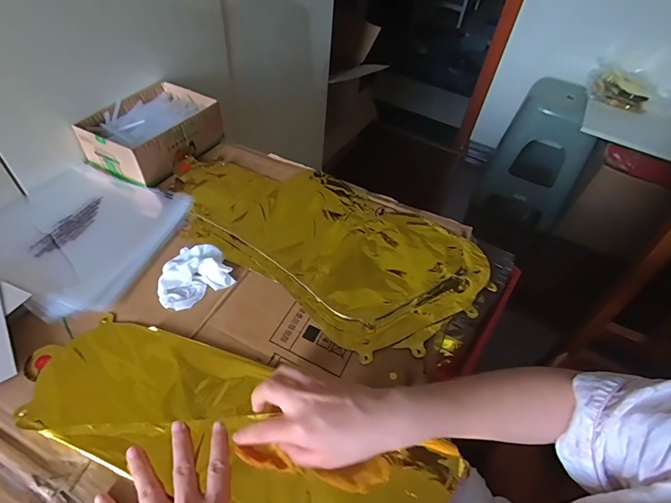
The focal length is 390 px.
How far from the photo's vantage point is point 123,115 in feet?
2.05

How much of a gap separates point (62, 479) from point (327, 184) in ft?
1.60

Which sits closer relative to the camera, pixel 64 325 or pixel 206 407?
pixel 206 407

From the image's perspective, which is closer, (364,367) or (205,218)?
(364,367)

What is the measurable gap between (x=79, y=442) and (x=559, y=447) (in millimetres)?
440

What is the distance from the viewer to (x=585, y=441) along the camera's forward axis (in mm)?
338

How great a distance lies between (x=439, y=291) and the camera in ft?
1.68

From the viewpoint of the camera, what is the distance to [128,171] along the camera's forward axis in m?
0.58

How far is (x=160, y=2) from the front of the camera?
25.64 inches

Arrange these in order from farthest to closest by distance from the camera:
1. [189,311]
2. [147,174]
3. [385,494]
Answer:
[147,174]
[189,311]
[385,494]

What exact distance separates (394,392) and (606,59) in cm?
260.9

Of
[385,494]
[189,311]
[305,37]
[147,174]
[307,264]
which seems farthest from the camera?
[305,37]

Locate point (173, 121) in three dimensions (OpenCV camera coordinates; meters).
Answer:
(-0.254, -0.205, 0.605)

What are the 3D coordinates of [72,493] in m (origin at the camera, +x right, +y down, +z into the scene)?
(-0.224, 0.207, 0.330)

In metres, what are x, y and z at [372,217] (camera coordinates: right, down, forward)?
(0.057, -0.053, 0.598)

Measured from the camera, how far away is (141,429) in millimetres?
365

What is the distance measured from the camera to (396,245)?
1.824 ft

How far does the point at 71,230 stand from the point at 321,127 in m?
1.03

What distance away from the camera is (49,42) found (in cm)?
56.5

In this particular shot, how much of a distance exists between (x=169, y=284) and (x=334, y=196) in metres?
0.28

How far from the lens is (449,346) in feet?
2.72

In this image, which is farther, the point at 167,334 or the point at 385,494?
the point at 167,334

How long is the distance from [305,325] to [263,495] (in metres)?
0.17
